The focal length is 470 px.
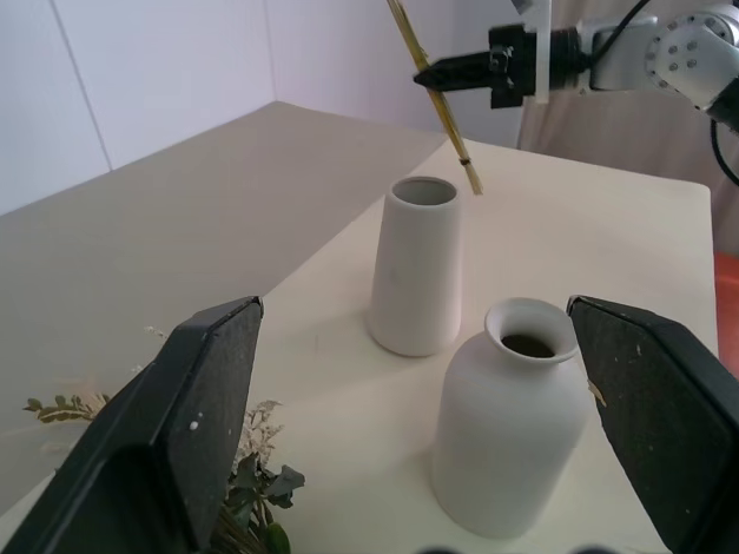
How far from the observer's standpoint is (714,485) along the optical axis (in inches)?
2.38

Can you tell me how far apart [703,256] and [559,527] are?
393mm

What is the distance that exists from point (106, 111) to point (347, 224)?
0.39 m

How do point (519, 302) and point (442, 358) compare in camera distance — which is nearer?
point (519, 302)

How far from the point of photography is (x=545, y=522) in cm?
28.7

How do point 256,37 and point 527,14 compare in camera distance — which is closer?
point 527,14

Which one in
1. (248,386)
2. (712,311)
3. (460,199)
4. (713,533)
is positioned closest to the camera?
(713,533)

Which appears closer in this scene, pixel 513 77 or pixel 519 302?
pixel 519 302

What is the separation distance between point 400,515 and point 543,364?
0.481 ft

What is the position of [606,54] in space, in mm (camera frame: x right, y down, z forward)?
(184, -173, 356)

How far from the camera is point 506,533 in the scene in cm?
27.8

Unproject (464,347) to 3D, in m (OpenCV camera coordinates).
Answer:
(0.053, 0.039, 0.257)

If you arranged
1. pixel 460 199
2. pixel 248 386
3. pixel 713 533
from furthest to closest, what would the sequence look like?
pixel 460 199
pixel 248 386
pixel 713 533

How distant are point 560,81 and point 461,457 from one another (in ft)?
0.98

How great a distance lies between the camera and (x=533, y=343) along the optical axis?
0.817 feet

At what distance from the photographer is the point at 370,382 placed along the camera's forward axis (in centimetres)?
37.7

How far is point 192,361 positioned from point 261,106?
0.93m

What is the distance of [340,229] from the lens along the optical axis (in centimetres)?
56.8

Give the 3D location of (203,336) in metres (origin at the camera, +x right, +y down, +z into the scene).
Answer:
(-0.027, 0.010, 0.074)

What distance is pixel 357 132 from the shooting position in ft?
2.73

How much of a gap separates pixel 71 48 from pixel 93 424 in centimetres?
69.9

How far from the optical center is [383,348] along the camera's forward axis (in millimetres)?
407

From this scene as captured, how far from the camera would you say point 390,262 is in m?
0.35
